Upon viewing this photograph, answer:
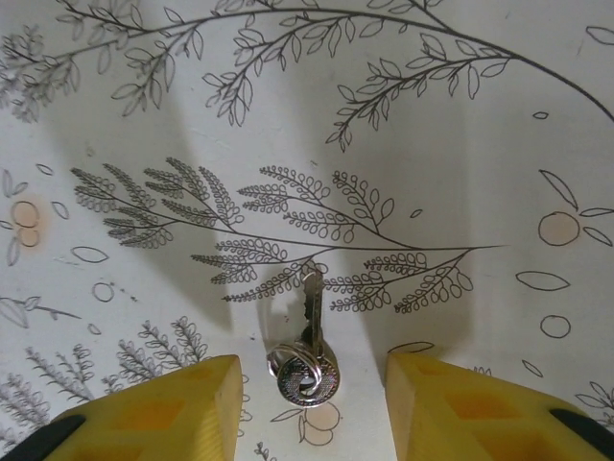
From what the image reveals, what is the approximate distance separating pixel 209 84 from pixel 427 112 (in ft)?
0.177

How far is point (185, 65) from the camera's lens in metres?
0.095

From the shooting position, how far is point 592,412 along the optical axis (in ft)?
0.283

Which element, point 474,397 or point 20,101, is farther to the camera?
point 20,101

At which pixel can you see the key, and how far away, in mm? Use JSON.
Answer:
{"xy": [307, 357], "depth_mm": 93}

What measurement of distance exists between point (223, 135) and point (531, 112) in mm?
72

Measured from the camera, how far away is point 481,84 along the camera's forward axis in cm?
8.4

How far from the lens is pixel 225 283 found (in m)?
0.098

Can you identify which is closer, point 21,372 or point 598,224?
point 598,224

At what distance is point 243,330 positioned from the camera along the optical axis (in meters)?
0.099

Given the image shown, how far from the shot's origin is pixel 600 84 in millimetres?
80

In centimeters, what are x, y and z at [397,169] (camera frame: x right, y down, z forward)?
(2.1, -1.4, 8.8)

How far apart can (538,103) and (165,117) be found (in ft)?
0.293

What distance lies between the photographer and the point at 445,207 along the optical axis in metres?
0.087

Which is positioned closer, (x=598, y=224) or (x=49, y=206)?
(x=598, y=224)

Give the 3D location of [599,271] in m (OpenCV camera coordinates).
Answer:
(0.065, 0.009, 0.083)

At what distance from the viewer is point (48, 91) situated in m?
0.102

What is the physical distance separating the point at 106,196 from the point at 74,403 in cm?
6.3
